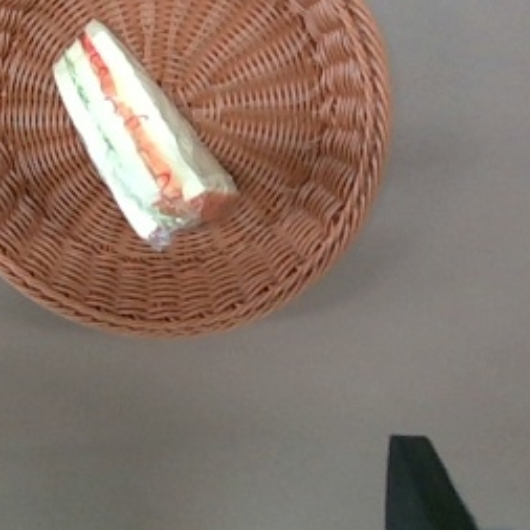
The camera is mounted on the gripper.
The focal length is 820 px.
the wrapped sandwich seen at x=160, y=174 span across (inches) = 2.4
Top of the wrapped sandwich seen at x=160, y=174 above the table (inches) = 4.8
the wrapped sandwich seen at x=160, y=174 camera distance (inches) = 18.1
